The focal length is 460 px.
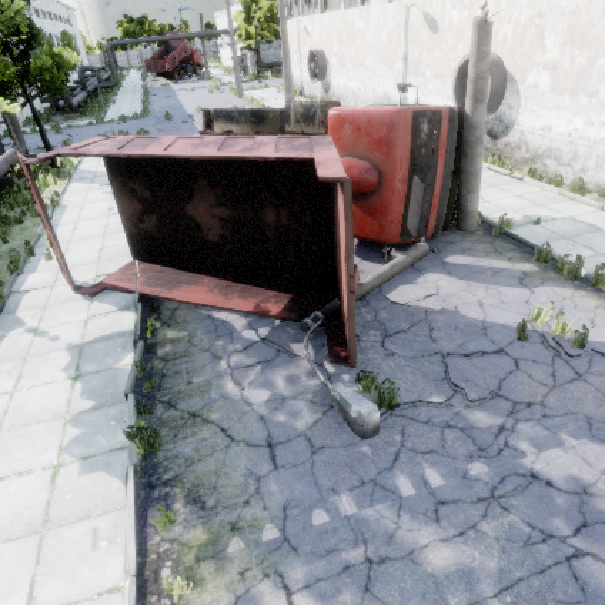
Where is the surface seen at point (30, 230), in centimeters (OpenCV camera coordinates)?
(-885, -233, 1463)

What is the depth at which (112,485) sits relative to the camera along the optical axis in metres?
5.83

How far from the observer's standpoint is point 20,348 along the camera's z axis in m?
8.74

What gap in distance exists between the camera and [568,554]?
472 centimetres

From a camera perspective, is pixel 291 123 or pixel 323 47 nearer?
pixel 291 123

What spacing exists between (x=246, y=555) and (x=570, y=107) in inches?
569

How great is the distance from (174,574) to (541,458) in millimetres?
4481

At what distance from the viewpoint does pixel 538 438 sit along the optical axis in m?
6.00

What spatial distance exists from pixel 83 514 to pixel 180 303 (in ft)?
16.4

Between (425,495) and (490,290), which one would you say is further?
(490,290)

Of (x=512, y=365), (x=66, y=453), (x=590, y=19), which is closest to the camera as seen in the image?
(x=66, y=453)

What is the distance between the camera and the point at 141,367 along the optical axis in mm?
7674

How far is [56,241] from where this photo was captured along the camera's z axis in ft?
31.8

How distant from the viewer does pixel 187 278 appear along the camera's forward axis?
10455 millimetres

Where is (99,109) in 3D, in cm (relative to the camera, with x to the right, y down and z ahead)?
(-1773, -1680, 3944)

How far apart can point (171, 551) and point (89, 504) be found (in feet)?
4.51

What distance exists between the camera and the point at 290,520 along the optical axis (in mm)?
5250

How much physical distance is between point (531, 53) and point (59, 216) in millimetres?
16201

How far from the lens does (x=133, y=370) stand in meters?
7.65

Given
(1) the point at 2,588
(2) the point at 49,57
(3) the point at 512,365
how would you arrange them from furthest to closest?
(2) the point at 49,57, (3) the point at 512,365, (1) the point at 2,588

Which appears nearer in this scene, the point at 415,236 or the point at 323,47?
the point at 415,236

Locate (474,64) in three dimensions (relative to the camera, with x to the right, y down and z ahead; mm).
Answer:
(3584, -4965, 9702)

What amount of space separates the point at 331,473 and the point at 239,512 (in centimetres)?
124
